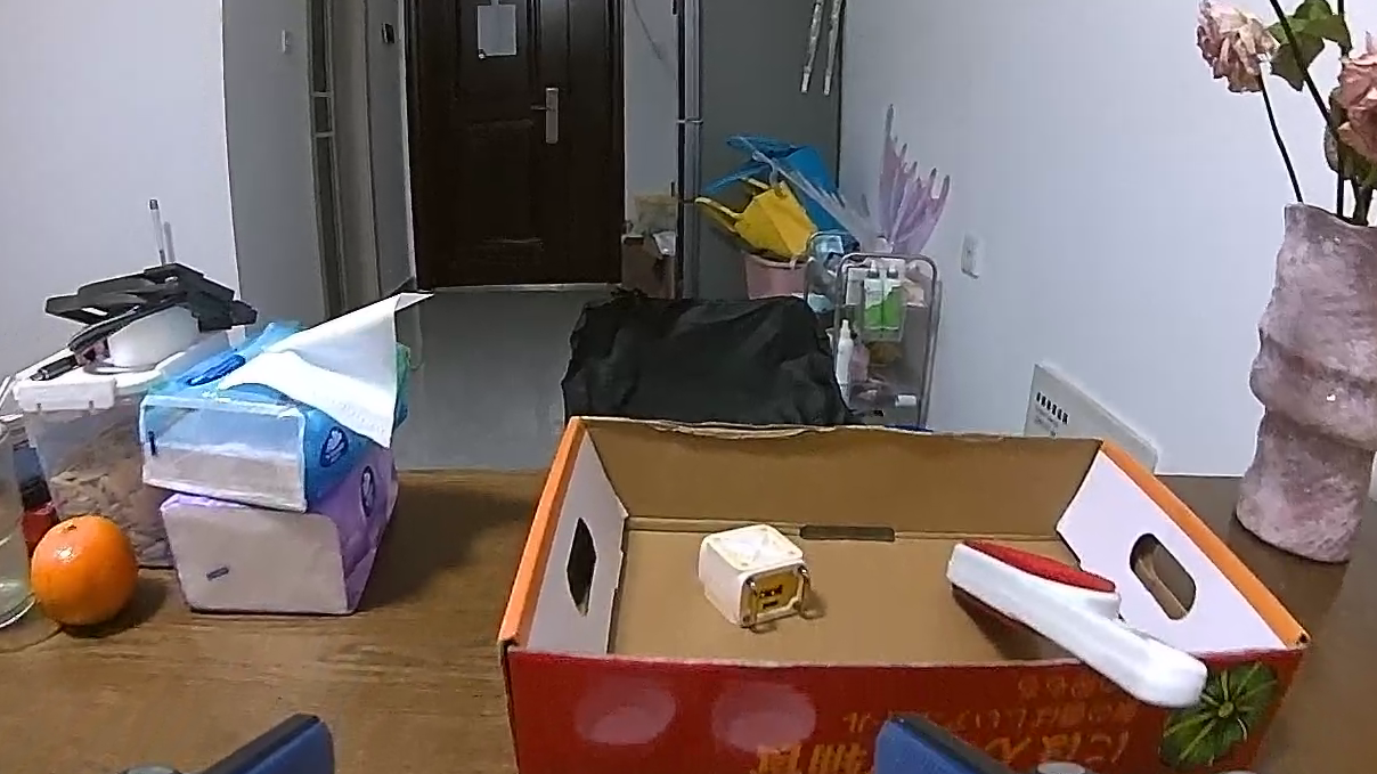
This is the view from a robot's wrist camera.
Input: Is the small white charger cube @ (752, 573) too wide for a parallel gripper with a 100 millimetres stroke? (Y/N)
Output: N
Input: Where is the pink vase @ (1336, 389) vertically in the frame compared to the small white charger cube @ (752, 573), up or down?
Output: up
Input: Which way across the photo must the pink vase @ (1336, 389) be dragged so that it reaches the small white charger cube @ (752, 573)? Answer right or left.
Output: left
